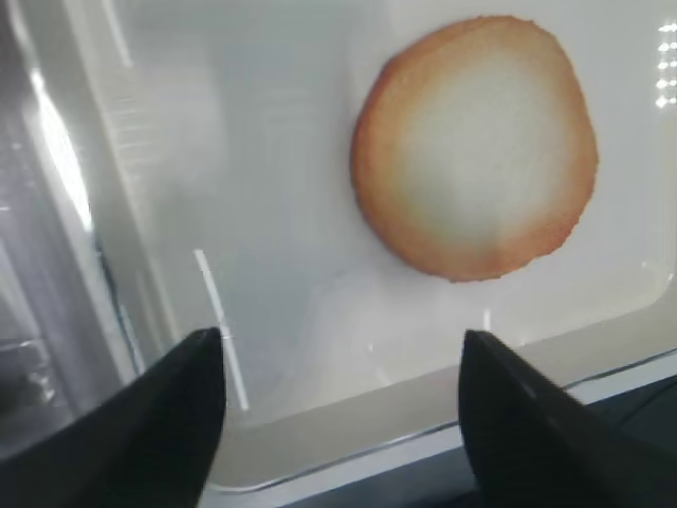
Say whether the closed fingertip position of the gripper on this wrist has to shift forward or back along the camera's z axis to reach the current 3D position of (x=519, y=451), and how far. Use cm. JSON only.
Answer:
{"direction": "back", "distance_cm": 3.4}

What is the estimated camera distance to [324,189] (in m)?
0.193

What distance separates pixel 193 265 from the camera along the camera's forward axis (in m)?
0.186

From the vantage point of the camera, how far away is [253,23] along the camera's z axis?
17.1 centimetres

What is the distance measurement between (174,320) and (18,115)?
0.083 meters

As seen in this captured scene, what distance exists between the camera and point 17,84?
0.507ft

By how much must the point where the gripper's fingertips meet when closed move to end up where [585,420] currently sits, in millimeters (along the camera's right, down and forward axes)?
(36, 1, -41)

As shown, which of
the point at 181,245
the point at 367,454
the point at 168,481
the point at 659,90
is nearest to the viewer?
the point at 168,481

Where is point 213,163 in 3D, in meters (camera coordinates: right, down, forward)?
(-0.044, -0.023, 0.179)

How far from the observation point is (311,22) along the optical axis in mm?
175

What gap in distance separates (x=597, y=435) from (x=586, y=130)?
151 millimetres

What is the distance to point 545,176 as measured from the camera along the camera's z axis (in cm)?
19.7

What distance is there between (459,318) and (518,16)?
123 mm

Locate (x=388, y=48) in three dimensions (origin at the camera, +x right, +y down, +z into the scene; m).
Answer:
(0.017, -0.065, 0.185)

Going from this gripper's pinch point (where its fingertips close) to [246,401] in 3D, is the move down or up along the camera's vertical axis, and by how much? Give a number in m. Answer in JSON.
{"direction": "down", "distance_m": 0.040}

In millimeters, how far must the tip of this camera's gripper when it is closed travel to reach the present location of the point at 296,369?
96

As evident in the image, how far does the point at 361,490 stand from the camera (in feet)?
0.782

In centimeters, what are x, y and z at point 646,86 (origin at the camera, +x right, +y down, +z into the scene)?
(13.2, -6.2, 22.5)

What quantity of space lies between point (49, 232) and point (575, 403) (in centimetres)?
16.0

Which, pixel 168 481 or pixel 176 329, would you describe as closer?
pixel 168 481

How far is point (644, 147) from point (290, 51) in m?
0.166

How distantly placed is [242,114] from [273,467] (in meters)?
0.131

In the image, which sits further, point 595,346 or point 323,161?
point 595,346

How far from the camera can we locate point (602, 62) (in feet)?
0.702

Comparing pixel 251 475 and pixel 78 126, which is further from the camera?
pixel 251 475

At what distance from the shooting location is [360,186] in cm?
19.1

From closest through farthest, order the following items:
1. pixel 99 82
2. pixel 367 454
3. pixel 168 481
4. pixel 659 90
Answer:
pixel 168 481 → pixel 99 82 → pixel 367 454 → pixel 659 90
